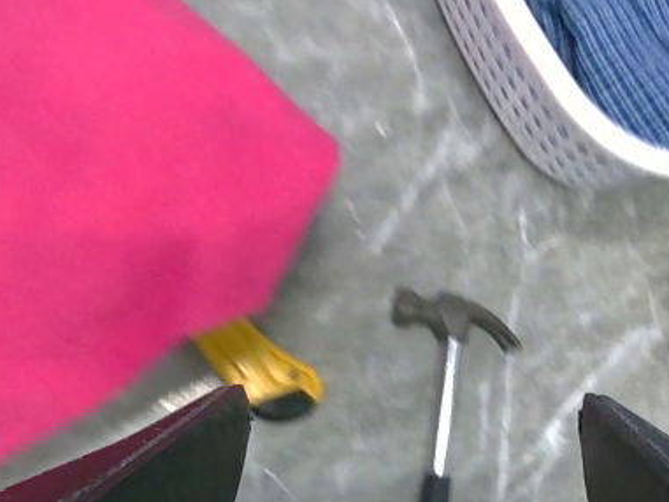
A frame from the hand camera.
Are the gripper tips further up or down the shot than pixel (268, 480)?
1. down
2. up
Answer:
2
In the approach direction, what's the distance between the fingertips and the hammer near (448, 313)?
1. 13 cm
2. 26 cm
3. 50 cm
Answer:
1
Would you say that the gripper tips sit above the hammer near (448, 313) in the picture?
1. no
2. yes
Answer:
1
